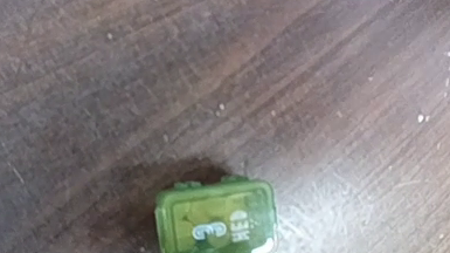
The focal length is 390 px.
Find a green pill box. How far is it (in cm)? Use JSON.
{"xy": [219, 225], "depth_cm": 13.2}
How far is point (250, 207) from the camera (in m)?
0.135
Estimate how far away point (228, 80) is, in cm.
16.0
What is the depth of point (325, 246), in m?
0.170
